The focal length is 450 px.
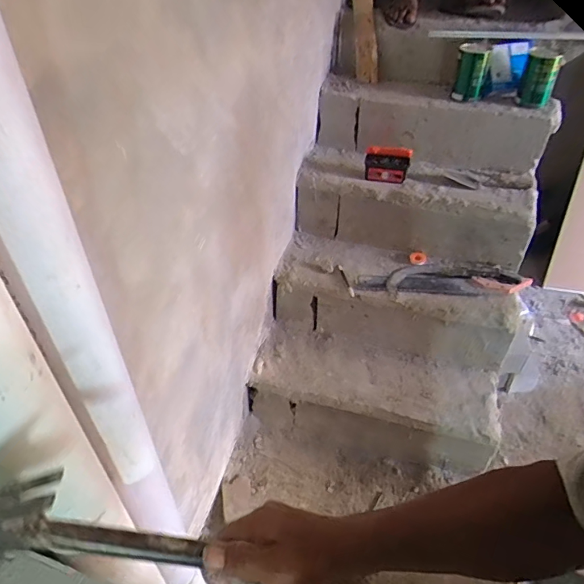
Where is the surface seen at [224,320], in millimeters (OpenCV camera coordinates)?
(-171, 71, 1124)

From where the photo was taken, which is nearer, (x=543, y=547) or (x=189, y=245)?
(x=543, y=547)

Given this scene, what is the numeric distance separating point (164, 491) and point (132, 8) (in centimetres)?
68.5

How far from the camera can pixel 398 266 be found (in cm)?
150.9

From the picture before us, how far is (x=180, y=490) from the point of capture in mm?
1043

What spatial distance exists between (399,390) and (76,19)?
1238 millimetres

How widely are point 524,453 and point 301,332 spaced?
84.4 centimetres

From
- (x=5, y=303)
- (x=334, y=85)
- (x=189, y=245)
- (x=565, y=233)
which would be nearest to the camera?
(x=5, y=303)

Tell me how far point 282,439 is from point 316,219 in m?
0.763

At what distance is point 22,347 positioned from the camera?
0.342 meters

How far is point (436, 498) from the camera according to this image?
0.398 meters

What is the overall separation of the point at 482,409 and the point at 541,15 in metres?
1.195

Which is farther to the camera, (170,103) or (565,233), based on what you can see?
(565,233)

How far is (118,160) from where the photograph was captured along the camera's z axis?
59.4 cm

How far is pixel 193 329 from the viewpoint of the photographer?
3.042ft

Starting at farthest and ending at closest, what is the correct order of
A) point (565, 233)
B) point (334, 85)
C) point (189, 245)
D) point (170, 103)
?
point (565, 233) > point (334, 85) > point (189, 245) > point (170, 103)

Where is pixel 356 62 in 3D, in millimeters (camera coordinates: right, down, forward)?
(242, -863, 1676)

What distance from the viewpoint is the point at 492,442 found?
128.3 cm

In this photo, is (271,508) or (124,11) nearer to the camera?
(271,508)

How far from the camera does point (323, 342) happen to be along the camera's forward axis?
153.0cm

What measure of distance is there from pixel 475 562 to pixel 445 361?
112.7 cm

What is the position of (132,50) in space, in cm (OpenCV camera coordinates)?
(-21.0, -31.7, 58.5)

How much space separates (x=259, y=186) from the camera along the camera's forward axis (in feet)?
3.902
